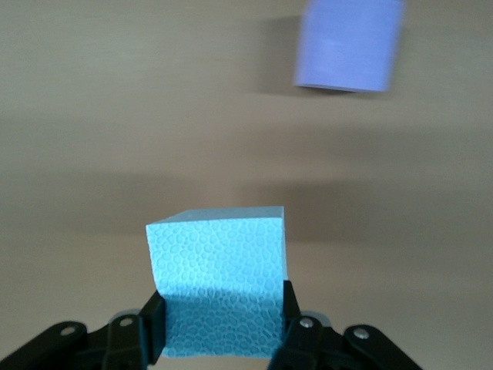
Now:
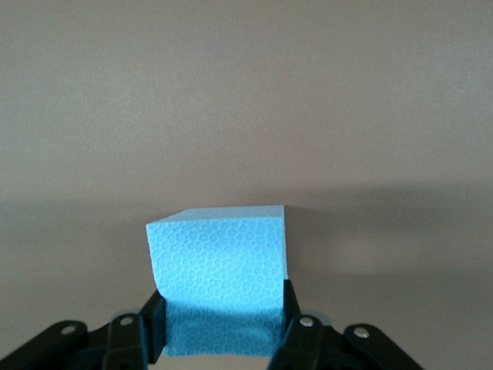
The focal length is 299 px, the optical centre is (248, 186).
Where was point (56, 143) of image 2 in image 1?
[215, 197]
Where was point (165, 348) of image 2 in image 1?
on the gripper
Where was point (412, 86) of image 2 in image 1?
[431, 185]
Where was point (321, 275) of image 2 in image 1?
[361, 279]
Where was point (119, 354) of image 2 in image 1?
on the gripper
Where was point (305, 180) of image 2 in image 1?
[362, 230]
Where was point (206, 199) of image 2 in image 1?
[303, 235]
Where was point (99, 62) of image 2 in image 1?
[249, 153]
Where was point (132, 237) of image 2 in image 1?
hidden
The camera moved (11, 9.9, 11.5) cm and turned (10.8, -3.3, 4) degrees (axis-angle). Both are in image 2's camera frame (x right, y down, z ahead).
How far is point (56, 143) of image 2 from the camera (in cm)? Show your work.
Match in image 1: (215, 197)
Lens distortion: small
With the camera's turn undone = (215, 197) rotated by (-10.8, 3.3, -4) degrees = (235, 256)
Shift in x = 235 − 56 = 179 px
Pixels from centre = 235 − 248 = -13 px
Depth = (focal length × move right − pixels from centre × move ahead) / shift = (299 × 11 − (-13) × 11.5) / 179 = (3289 − (-149.5)) / 179 = 3438.5 / 179 = 19.2 cm
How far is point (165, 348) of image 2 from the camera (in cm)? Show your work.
Match in image 1: it moves with the camera, so can't triangulate
Estimated depth ≈ 13.0 cm
